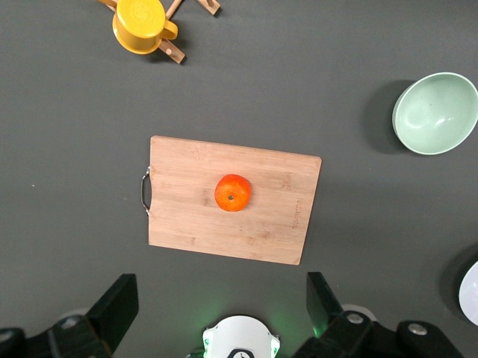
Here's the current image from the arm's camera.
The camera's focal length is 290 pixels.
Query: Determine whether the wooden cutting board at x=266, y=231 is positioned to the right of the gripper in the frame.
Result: yes
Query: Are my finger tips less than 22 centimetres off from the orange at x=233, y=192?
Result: no
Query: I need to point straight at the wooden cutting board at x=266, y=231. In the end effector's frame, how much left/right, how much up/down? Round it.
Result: 0.06 metres right, 0.08 metres down
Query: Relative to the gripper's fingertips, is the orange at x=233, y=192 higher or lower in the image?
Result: higher
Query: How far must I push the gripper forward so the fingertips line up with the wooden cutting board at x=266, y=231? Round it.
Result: 0.43 metres
